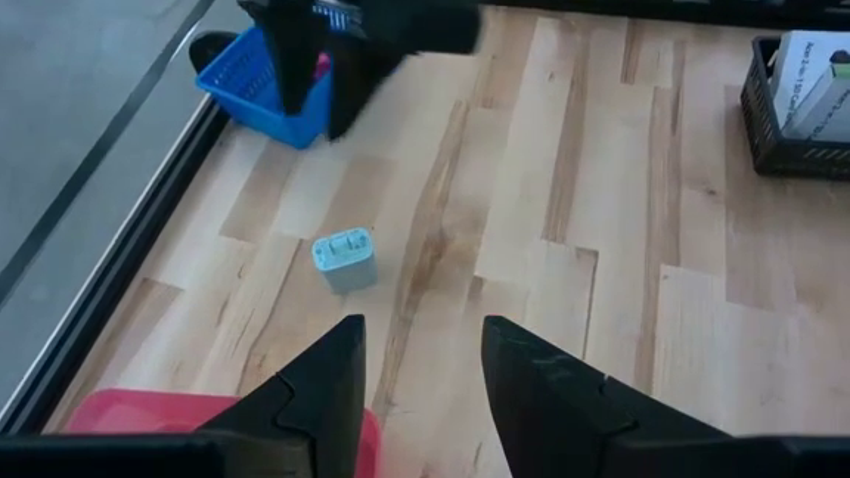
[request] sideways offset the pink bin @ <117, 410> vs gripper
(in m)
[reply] Left 0.177 m
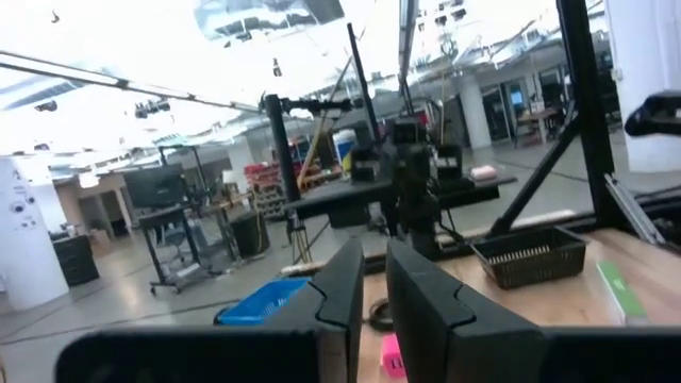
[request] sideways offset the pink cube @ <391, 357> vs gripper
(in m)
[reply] Right 0.049 m
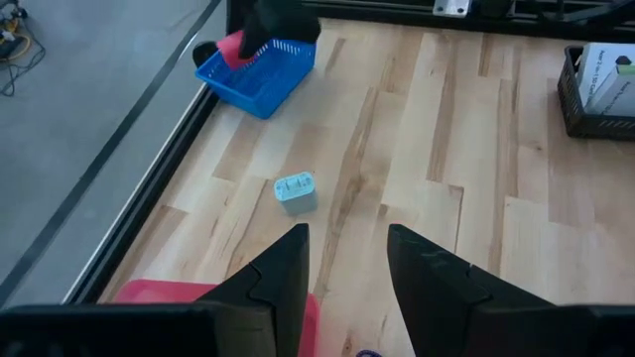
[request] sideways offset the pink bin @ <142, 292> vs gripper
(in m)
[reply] Left 0.176 m
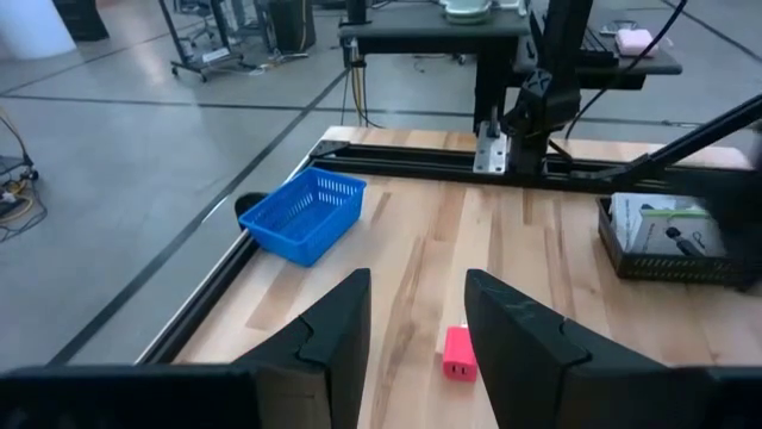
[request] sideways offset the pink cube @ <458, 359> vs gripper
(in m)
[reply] Right 0.058 m
